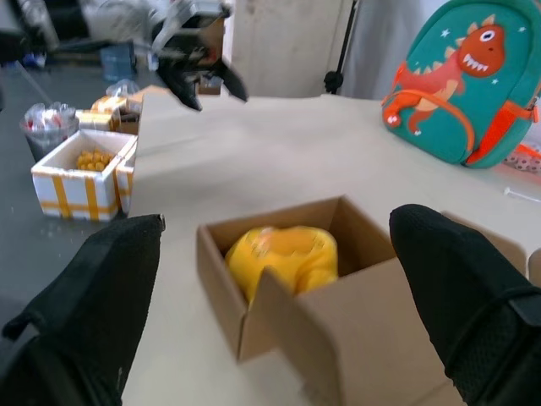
What is the true 3D distance from point x=110, y=28 to point x=254, y=223? A rough figure will do.

About 267 mm

Please tell me the depth of point x=141, y=227 as seen from the camera. A rough figure will do.

About 88 mm

From where the camera stands, is point x=82, y=393 or point x=254, y=223 closer?

Point x=82, y=393

When you look at this picture and think about how far things are from the camera, which would you say is nearer, point x=110, y=28 or point x=218, y=370?

Point x=218, y=370

